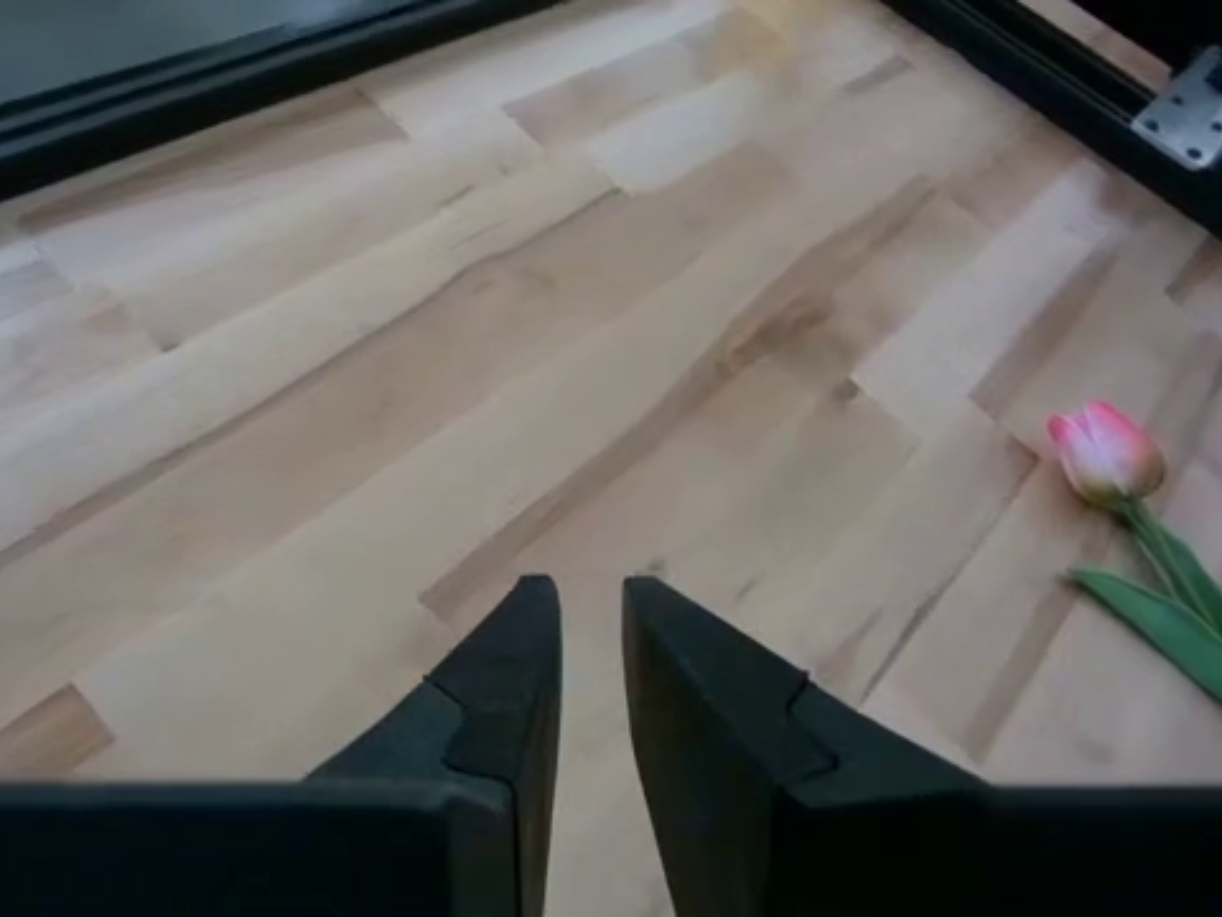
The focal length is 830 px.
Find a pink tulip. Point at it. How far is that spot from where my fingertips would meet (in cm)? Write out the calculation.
Where the fingertips would meet: pixel (595, 610), depth ≈ 11.0 cm
Pink tulip: pixel (1113, 462), depth ≈ 34.9 cm
Forward = object depth - fingertip depth = 34.9 - 11.0 = 23.9 cm
Right of the fingertips ≈ 24.4 cm
Down from the fingertips ≈ -2.1 cm
Total distance = sqrt(forward^2 + right^2 + down^2) = sqrt(23.9^2 + 24.4^2 + (-2.1)^2) = 34.2 cm
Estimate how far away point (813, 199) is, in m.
0.44
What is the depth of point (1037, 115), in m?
0.54
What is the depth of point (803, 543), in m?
0.32
